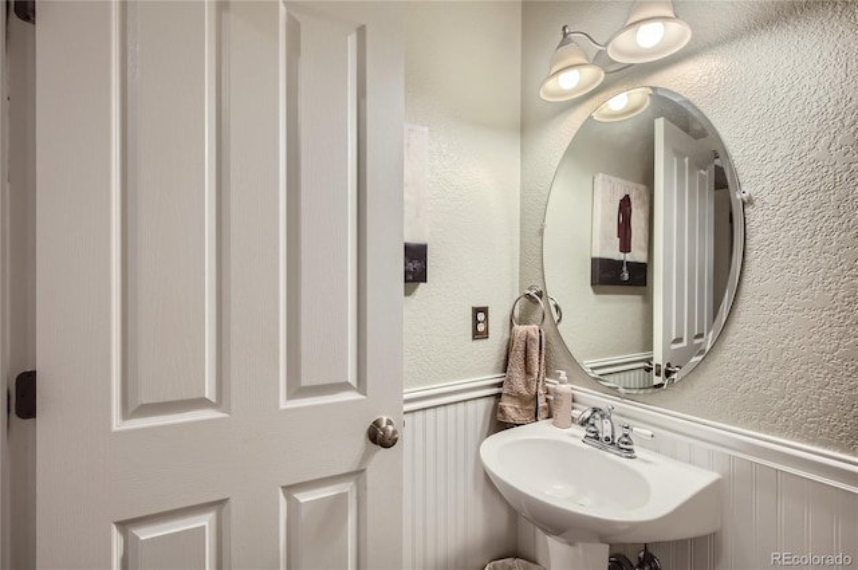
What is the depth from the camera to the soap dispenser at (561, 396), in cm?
149.2
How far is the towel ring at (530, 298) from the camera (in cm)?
165.8
